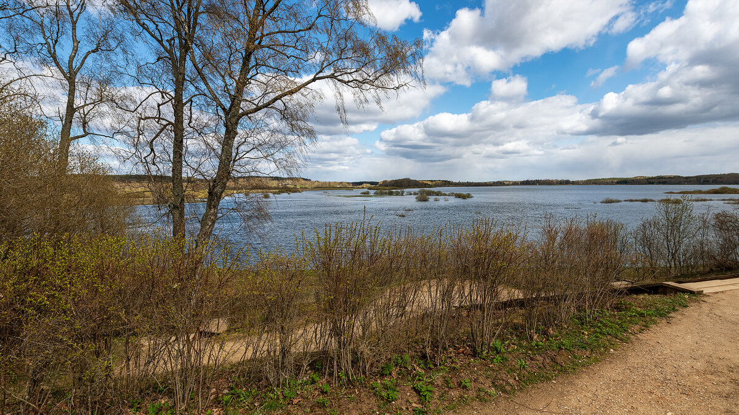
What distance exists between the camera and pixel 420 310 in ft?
19.4

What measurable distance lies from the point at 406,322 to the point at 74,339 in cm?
483

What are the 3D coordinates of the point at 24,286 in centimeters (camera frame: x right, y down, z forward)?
(-437, 101, 377)

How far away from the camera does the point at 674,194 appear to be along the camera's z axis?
70.7 metres

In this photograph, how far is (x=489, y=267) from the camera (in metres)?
5.88

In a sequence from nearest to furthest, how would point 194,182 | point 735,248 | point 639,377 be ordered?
point 639,377 → point 194,182 → point 735,248

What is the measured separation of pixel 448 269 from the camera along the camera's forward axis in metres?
5.96

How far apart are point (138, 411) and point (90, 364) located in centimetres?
102

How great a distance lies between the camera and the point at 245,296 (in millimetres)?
4750

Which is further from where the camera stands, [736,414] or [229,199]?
[229,199]

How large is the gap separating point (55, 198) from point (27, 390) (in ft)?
15.8

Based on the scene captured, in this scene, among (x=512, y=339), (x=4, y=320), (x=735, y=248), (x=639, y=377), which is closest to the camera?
(x=4, y=320)

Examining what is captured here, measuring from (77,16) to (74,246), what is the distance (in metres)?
13.7

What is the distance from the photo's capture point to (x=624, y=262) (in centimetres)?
971

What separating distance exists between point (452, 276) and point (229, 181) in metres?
7.38

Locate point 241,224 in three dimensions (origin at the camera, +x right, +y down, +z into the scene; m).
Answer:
(-4.20, 0.56, 9.70)

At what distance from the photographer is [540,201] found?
5925 cm

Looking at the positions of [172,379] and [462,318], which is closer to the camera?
[172,379]

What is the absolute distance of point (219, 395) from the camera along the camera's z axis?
15.3ft

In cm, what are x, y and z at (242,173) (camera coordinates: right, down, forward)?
(-396, -107, 924)

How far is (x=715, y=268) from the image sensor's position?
57.0 feet

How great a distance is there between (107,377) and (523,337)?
7335mm

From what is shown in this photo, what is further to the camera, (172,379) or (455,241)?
(455,241)
